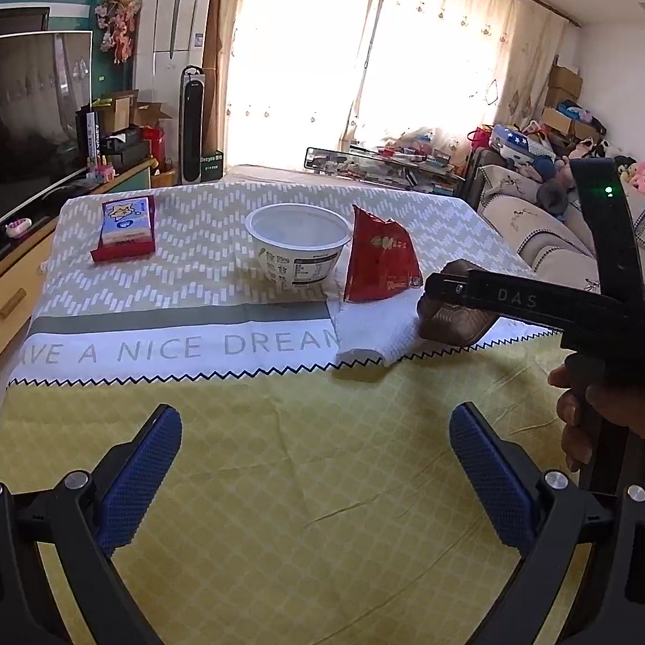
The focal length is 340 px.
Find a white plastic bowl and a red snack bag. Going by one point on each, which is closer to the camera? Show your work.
White plastic bowl: pixel (282, 228), depth ≈ 32.1 cm
Red snack bag: pixel (383, 268), depth ≈ 28.9 cm
Depths: 28.9 < 32.1
Closer: red snack bag
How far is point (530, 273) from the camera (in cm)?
40.9
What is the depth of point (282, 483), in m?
0.168
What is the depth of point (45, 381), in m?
0.182
